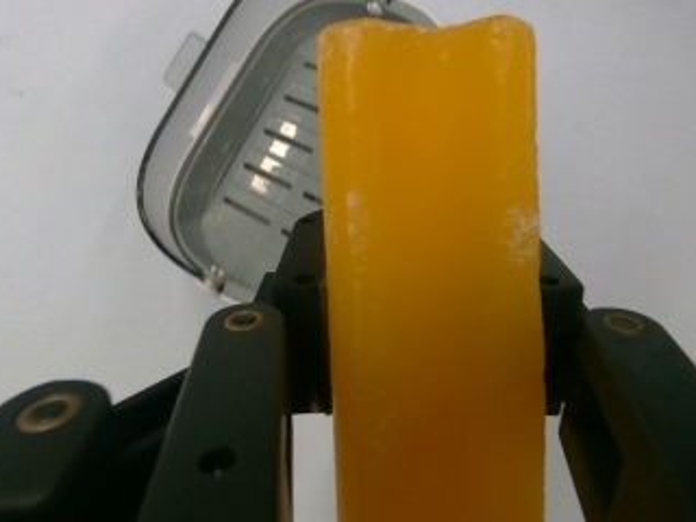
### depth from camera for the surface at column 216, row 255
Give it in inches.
It's 7.0 in away.

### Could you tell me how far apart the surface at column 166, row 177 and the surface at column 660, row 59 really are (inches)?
Best guess: 8.6 in.

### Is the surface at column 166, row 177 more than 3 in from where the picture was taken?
Yes.

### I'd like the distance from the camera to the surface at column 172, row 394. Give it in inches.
Approximately 3.0 in.

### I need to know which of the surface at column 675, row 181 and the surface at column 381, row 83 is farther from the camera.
The surface at column 675, row 181 is more distant.

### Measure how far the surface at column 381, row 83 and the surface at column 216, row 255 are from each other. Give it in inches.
Close to 4.8 in.

